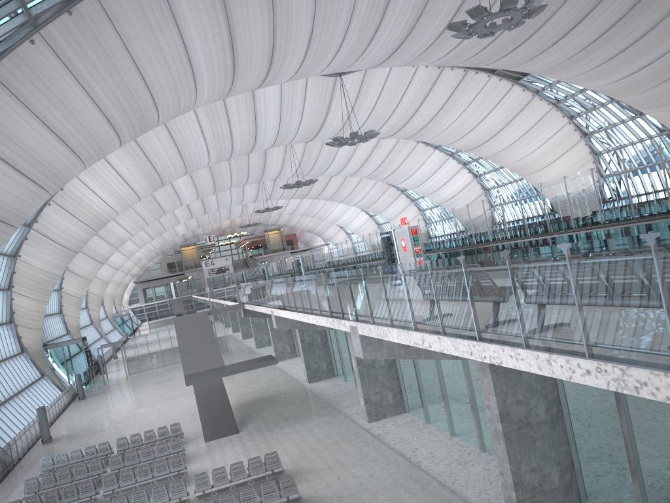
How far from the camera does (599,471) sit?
12.2 metres

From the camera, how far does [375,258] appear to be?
28.1m

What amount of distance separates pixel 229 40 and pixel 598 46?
857 inches

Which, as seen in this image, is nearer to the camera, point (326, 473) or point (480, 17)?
point (326, 473)

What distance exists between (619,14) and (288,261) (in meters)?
28.7

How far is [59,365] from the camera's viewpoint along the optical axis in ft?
151

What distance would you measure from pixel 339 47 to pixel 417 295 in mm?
23932

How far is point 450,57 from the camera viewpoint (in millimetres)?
34860

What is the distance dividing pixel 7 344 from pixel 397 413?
92.2 feet

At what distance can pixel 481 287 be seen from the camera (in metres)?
6.77

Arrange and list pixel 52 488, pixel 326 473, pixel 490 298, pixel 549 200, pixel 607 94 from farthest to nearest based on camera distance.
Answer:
pixel 607 94 → pixel 52 488 → pixel 326 473 → pixel 549 200 → pixel 490 298

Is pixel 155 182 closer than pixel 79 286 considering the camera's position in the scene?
Yes

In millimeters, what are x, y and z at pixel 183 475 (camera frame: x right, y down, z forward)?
(-4930, 7272, 18884)

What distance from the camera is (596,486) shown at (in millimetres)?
12378

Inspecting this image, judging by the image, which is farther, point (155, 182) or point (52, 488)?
point (155, 182)

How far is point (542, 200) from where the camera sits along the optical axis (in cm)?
1517

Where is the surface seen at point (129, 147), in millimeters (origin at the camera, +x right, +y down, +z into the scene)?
(-13926, -7018, 39267)

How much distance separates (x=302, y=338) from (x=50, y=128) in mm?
16064

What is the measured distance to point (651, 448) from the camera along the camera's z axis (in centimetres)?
1066

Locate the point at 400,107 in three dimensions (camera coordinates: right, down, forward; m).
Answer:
(5.35, -11.74, 47.21)

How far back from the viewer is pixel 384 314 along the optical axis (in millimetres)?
10068

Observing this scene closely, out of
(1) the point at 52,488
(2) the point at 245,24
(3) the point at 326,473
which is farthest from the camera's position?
(2) the point at 245,24

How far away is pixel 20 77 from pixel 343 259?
18.3 m
